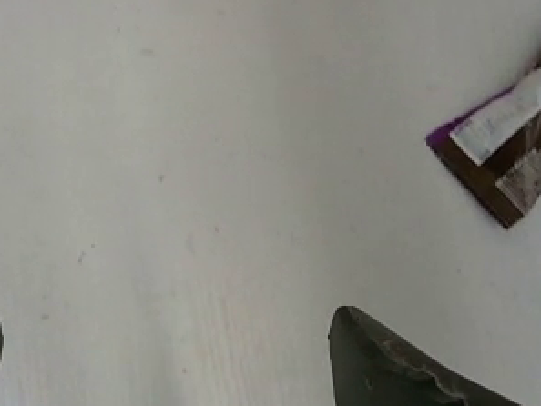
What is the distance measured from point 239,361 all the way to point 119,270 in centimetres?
7.4

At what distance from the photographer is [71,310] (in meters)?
0.335

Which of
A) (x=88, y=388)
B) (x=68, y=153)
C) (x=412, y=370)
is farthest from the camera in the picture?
(x=68, y=153)

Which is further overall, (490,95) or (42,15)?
(490,95)

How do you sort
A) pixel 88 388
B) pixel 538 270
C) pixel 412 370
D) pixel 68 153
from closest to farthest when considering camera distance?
pixel 412 370
pixel 88 388
pixel 68 153
pixel 538 270

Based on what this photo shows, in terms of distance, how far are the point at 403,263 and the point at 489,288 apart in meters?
0.046

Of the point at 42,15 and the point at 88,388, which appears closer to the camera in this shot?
the point at 88,388

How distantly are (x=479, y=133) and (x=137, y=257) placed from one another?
18.6 cm

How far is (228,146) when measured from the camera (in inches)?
14.45

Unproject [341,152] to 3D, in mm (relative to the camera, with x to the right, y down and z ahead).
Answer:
(36, -26, 377)

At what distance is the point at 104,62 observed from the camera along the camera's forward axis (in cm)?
36.5

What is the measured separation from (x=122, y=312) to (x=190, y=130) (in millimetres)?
98

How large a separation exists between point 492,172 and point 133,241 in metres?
0.185

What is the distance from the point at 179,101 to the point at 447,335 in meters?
0.180

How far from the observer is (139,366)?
33.5cm

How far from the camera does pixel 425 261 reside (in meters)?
0.372

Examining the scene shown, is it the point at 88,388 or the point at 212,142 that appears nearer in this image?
the point at 88,388

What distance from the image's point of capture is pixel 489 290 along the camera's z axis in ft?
1.230

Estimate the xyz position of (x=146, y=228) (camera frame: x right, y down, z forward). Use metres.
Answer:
(-0.062, 0.013, 0.350)

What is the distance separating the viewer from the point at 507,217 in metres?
0.374

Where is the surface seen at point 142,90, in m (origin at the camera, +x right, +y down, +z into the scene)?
(-0.066, -0.058, 0.365)

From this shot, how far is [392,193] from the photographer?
37.7 centimetres

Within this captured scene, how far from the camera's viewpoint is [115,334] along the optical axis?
33.6 centimetres
